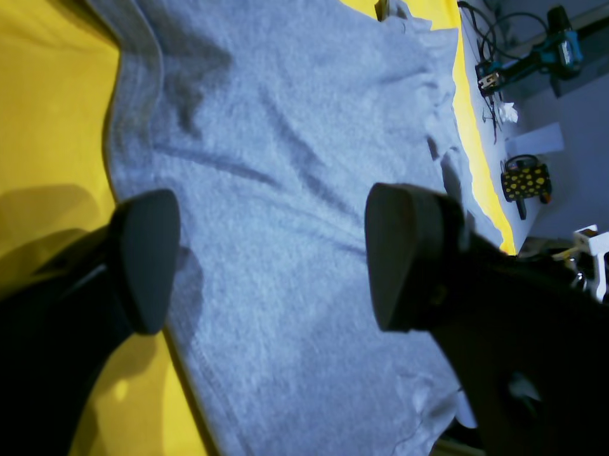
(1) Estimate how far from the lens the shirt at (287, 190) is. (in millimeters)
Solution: 226 mm.
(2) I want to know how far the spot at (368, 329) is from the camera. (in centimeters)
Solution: 27.3 cm.
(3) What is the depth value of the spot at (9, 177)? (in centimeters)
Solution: 12.1 cm.
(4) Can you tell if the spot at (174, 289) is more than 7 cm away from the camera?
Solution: Yes.
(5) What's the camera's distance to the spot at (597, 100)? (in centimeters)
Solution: 118.2 cm.
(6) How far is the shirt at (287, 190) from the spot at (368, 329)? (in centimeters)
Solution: 12.9 cm.
